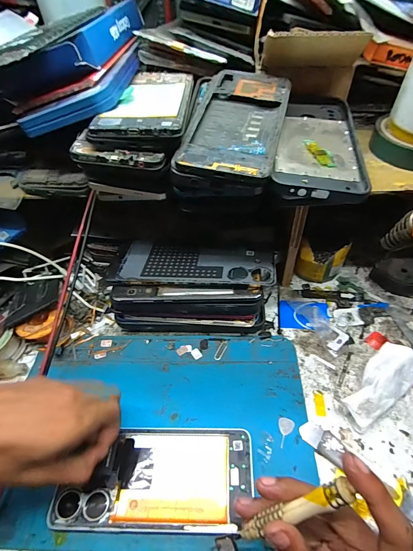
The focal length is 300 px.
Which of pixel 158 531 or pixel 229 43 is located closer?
pixel 158 531

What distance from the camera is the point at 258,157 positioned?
0.237 meters

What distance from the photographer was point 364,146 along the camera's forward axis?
1.111 feet

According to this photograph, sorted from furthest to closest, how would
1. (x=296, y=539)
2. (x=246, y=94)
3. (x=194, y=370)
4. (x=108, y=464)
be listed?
(x=194, y=370) → (x=246, y=94) → (x=108, y=464) → (x=296, y=539)

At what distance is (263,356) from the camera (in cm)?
32.7

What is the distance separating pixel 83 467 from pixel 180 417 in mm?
98

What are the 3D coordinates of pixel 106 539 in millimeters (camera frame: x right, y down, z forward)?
(-79, 209, 220)

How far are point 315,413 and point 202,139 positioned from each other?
0.900 ft

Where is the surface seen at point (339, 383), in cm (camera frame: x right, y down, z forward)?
(14.1, 11.5, 30.2)

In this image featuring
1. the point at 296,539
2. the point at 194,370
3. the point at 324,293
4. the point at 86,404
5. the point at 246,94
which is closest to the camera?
the point at 296,539

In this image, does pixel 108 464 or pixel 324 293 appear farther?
pixel 324 293

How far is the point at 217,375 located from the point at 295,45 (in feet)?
1.054

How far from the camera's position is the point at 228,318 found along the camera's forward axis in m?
0.322

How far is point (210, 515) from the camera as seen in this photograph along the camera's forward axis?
0.222 meters

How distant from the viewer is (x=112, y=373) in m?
0.325

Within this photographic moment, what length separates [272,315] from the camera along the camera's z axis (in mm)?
368

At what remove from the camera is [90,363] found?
0.337 metres

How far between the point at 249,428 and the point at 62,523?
172mm

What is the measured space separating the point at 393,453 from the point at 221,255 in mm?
252

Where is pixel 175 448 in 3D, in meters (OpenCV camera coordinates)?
(-0.028, 0.157, 0.259)

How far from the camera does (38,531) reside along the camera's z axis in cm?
23.2

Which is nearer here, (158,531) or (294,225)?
(158,531)

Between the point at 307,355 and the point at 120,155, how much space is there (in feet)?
0.886
